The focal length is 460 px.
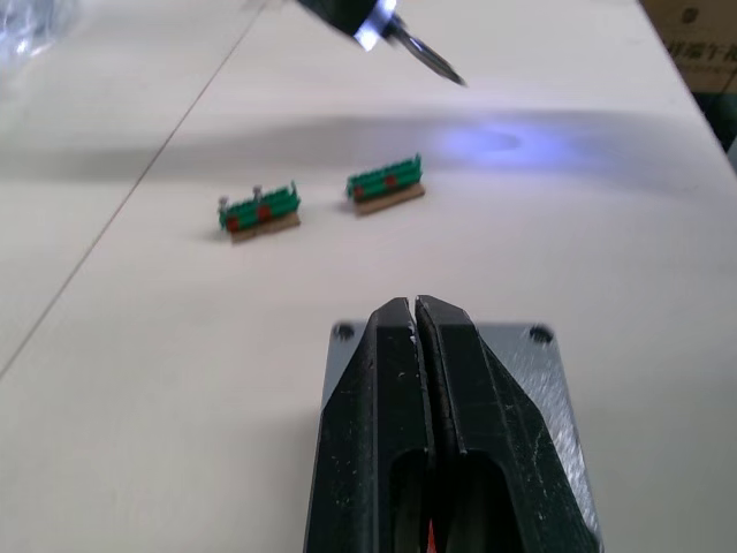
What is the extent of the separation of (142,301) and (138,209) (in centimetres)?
8.2

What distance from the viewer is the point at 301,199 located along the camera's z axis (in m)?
0.287

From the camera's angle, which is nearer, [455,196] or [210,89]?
[455,196]

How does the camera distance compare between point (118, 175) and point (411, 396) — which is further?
point (118, 175)

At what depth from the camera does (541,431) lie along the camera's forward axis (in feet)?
0.201

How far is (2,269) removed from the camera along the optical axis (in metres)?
0.269

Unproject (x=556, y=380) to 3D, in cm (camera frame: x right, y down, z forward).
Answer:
(5.6, 3.2, 13.5)

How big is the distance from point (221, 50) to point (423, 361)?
1.564 ft

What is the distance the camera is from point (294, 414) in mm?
193

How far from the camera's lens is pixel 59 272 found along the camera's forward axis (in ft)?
0.865

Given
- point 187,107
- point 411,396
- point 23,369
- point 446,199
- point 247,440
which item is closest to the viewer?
point 411,396

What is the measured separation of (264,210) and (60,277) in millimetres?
125

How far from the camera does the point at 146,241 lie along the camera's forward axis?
0.275 meters

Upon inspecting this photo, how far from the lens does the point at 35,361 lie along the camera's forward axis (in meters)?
0.224

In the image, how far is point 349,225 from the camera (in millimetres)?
270

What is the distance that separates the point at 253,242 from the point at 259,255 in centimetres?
1.2

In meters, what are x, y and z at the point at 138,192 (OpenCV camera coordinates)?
(-0.157, -0.056, 0.307)

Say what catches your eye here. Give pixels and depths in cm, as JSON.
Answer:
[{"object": "lid", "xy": [529, 370], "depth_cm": 13.7}]
